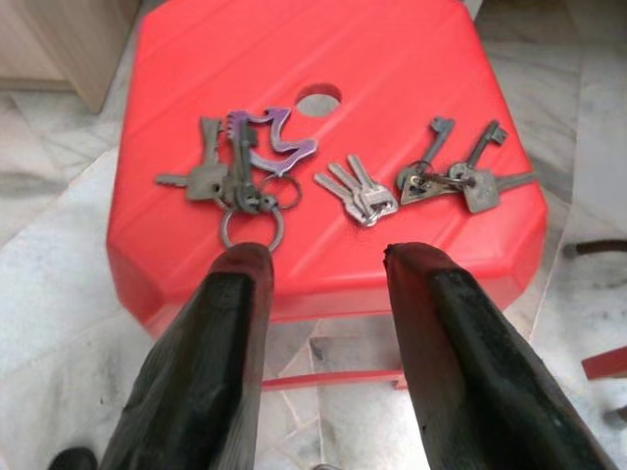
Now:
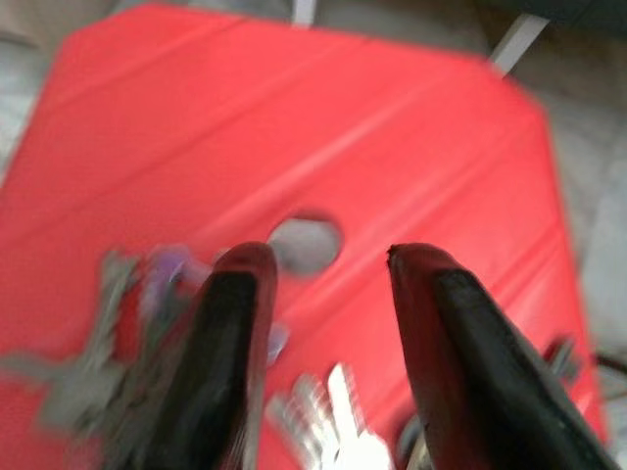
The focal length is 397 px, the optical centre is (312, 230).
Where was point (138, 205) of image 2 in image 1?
[212, 95]
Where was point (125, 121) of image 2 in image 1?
[192, 55]
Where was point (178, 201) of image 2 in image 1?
[236, 89]
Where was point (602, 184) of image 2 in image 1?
[575, 109]
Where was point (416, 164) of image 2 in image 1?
[380, 46]
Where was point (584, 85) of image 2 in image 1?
[542, 29]
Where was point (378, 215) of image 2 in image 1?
[361, 77]
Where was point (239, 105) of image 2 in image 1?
[260, 34]
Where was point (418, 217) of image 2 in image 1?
[387, 74]
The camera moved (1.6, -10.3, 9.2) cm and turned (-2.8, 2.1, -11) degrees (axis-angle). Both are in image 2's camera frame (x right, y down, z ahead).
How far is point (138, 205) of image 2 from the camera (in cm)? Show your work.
Match in image 1: (212, 95)
Lens distortion: small
With the camera's turn undone = (212, 95) rotated by (2.8, -2.1, 11) degrees = (225, 53)
Parallax in y = 53 - 205 = -152 px
Pixels from centre = 53 - 230 = -177 px
Depth = (focal length * move down - pixels from centre * move ahead) / parallax = (397 * (-10.3) - (-177) * 9.2) / (-152) = (-4089.1 - (-1628.4)) / (-152) = -2460.7 / (-152) = 16.2 cm
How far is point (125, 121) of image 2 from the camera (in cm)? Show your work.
Match in image 1: (192, 55)
Lens distortion: small
With the camera's turn undone = (192, 55) rotated by (2.8, -2.1, 11) degrees = (212, 7)
Parallax in y = 7 - 121 = -114 px
Pixels from centre = 7 - 230 = -223 px
Depth = (focal length * move down - pixels from centre * move ahead) / parallax = (397 * (-10.3) - (-223) * 9.2) / (-114) = (-4089.1 - (-2051.6)) / (-114) = -2037.5 / (-114) = 17.9 cm
